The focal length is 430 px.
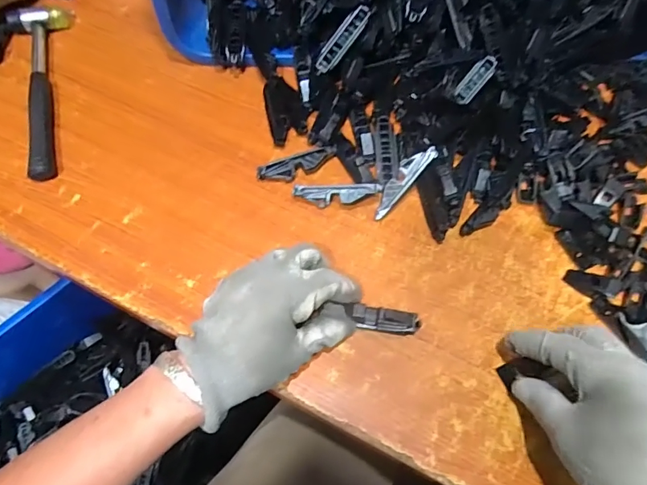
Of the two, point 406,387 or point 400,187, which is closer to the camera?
point 406,387

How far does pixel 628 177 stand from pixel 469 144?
0.17 m

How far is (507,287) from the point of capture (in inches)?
15.10

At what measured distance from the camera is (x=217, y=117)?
0.46m

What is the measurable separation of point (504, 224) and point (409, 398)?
0.621 ft

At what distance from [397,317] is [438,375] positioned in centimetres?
5.5

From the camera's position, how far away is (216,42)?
1.555ft

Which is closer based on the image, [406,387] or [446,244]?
[406,387]

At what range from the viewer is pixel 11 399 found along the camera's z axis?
0.72 meters

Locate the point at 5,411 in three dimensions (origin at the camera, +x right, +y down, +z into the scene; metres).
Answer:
(-0.519, 0.276, 0.699)

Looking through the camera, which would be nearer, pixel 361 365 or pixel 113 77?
pixel 361 365

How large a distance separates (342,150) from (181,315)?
0.22 metres

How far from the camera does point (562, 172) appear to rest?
42.0 centimetres

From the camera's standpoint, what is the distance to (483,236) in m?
0.41

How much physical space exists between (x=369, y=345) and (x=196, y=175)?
0.763 ft

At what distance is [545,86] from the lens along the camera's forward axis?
0.46 meters

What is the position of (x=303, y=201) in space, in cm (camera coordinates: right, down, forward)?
(-1.9, -3.9, 41.3)

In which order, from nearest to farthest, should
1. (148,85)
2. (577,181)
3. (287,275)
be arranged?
(287,275) < (577,181) < (148,85)

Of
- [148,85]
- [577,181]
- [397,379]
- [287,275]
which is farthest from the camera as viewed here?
[148,85]

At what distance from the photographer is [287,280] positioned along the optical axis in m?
0.31

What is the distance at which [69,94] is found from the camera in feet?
1.53

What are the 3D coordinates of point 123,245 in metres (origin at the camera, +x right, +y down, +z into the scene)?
(-0.180, 0.003, 0.387)

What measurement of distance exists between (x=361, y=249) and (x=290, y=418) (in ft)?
0.61
